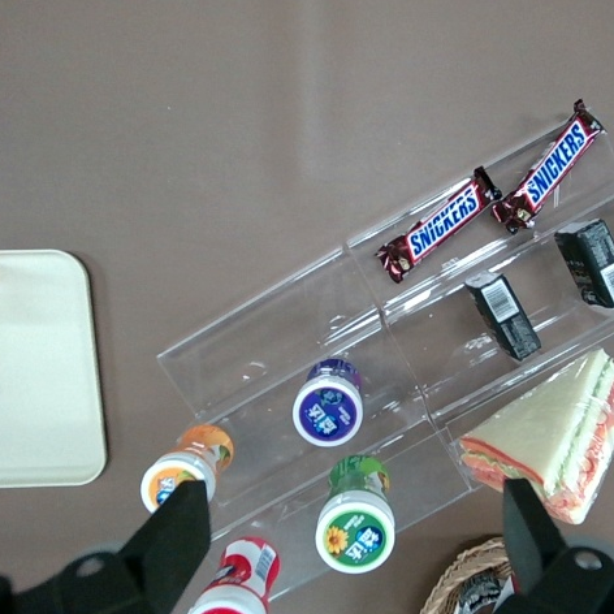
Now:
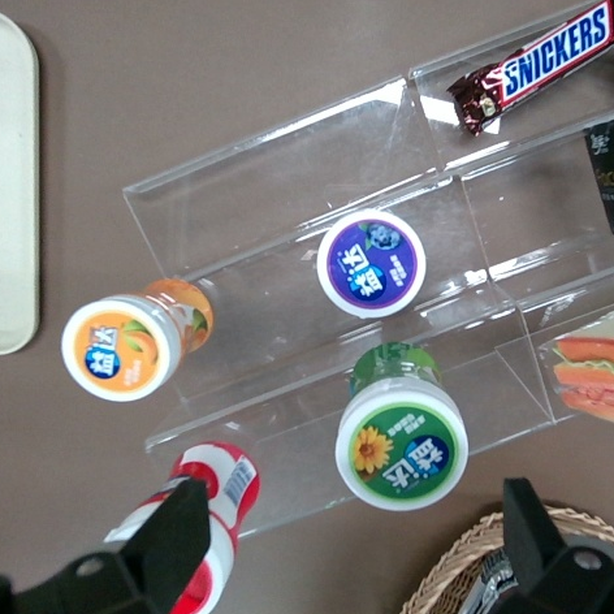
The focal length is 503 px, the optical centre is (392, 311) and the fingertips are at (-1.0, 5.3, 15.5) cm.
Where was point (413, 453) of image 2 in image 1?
[361, 538]
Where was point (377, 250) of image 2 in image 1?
[329, 405]
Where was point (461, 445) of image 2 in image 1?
[388, 529]
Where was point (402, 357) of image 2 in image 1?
[356, 468]
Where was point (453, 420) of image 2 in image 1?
[381, 515]
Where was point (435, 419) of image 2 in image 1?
[370, 516]
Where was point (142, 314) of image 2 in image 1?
[188, 465]
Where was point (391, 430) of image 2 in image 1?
[345, 527]
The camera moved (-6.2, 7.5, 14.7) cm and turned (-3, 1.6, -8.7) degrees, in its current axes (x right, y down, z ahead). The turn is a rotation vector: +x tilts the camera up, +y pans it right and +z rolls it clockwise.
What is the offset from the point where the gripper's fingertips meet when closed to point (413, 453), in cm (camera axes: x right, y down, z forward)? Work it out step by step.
Match in image 1: (361, 538)
Lens distortion: small
Without the rotation = (361, 538) rotated by (3, -1.6, 8.7) degrees = (316, 500)
Shift in x = 316 − 413 = -97 px
Pixels from centre = 316 − 392 = -76 px
Depth = (focal length × move right − pixels from centre × move ahead) / shift = (503 × (-6.2) − (-76) × 14.7) / (-97) = (-3118.6 − (-1117.2)) / (-97) = -2001.4 / (-97) = 20.6 cm
Right of the camera = (x − centre x) × depth / focal length = (413 − 392) × 20.6 / 503 = 0.9 cm
Down from the camera = (y − centre y) × depth / focal length = (453 − 311) × 20.6 / 503 = 5.8 cm
From the fingertips = (right, down, depth) − fingertips = (0.9, 5.8, 20.6) − (-1.0, 5.3, 15.5) = (1.9, 0.5, 5.1) cm
Would the fingertips close on that exact spot? no
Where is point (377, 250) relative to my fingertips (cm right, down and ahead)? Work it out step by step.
Match in image 1: (329, 405)
Lens distortion: small
Without the rotation = (329, 405) rotated by (3, -1.6, 8.7) degrees = (304, 367)
Shift in y = 367 − 250 = 117 px
Pixels from centre = 367 − 311 = 56 px
Depth = (focal length × move down − pixels from centre × move ahead) / shift = (503 × 7.5 − 56 × 14.7) / 117 = (3772.5 − 823.2) / 117 = 2949.3 / 117 = 25.2 cm
Right of the camera = (x − centre x) × depth / focal length = (377 − 392) × 25.2 / 503 = -0.8 cm
Down from the camera = (y − centre y) × depth / focal length = (250 − 311) × 25.2 / 503 = -3.1 cm
From the fingertips = (right, down, depth) − fingertips = (-0.8, -3.1, 25.2) − (-1.0, 5.3, 15.5) = (0.2, -8.4, 9.7) cm
Would the fingertips close on that exact spot? no
